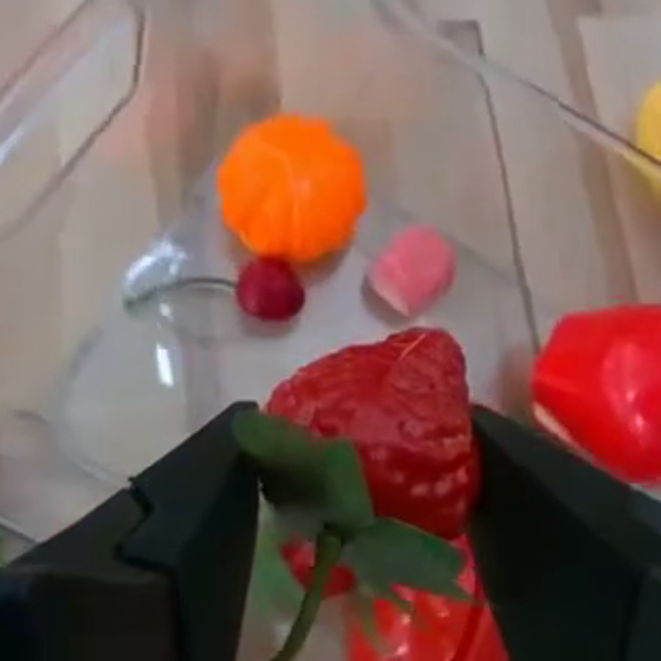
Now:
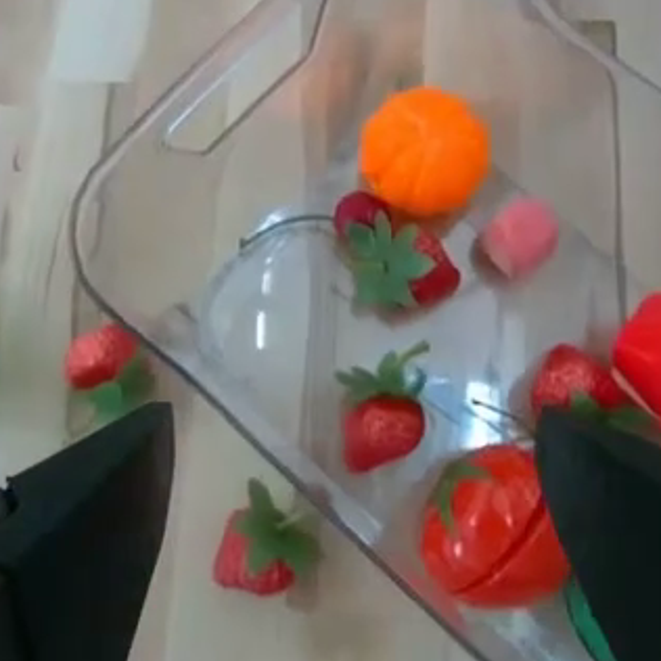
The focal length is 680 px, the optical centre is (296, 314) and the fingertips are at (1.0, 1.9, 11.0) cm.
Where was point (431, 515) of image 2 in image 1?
[354, 623]
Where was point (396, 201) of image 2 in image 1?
[270, 251]
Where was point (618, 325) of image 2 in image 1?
[531, 354]
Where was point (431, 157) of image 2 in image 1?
[303, 195]
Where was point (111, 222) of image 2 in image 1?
out of view
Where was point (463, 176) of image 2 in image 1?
[342, 211]
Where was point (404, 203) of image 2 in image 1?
[280, 252]
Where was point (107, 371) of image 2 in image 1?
out of view
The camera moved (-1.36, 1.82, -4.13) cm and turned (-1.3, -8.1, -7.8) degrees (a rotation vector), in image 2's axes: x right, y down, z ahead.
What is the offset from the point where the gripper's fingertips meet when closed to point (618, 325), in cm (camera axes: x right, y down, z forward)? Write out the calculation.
Same point in image 1: (531, 354)
Lens distortion: small
Without the rotation = (531, 354) rotated by (1.3, 8.1, 7.8) degrees = (637, 381)
Shift in y = 381 - 325 = 56 px
Pixels from centre = 381 - 314 = 67 px
Depth = (focal length * move down - pixels from centre * move ahead) / shift = (680 * 1.82 - 67 * (-4.13)) / 56 = (1237.6 - (-276.71)) / 56 = 1514.31 / 56 = 27.0 cm
Right of the camera = (x - centre x) * depth / focal length = (618 - 296) * 27.0 / 680 = 12.8 cm
Down from the camera = (y - centre y) * depth / focal length = (325 - 314) * 27.0 / 680 = 0.4 cm
From the fingertips = (right, down, depth) - fingertips = (12.8, 0.4, 27.0) - (1.0, 1.9, 11.0) = (11.8, -1.5, 16.0) cm
Is that point where the fingertips would close? no
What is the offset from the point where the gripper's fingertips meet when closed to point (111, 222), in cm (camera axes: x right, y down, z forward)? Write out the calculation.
Same point in image 1: out of view, so can't triangulate
Depth by eye: about 29.9 cm
Right of the camera = (x - centre x) * depth / focal length = (111 - 296) * 29.9 / 680 = -8.1 cm
Down from the camera = (y - centre y) * depth / focal length = (222 - 314) * 29.9 / 680 = -4.0 cm
From the fingertips = (right, down, depth) - fingertips = (-8.1, -4.0, 29.9) - (1.0, 1.9, 11.0) = (-9.1, -5.9, 18.9) cm
Is that point where the fingertips would close? no
